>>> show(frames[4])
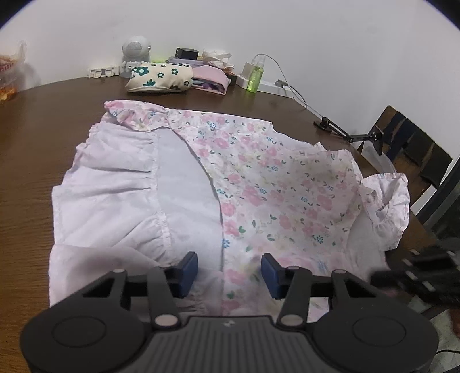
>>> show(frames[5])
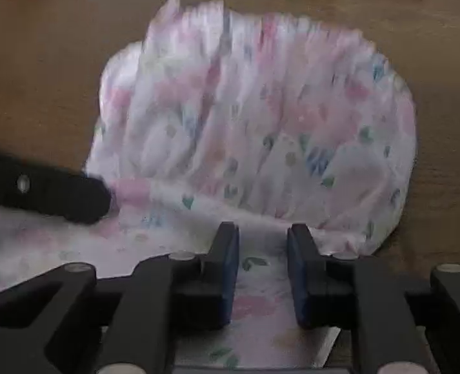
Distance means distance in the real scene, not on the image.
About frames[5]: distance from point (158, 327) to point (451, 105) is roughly 9.4in
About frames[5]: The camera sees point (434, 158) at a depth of 8.8in.
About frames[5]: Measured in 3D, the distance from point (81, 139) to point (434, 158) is 7.2in.
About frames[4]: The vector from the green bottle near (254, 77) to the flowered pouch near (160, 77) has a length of 12.8in.
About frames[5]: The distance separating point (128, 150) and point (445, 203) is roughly 5.4in.
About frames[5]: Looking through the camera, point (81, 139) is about 9.9in away.
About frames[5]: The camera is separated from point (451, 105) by 10.0in.
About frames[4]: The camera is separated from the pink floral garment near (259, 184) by 10.1in.
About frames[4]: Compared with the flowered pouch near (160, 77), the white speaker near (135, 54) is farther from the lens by 2.9in.
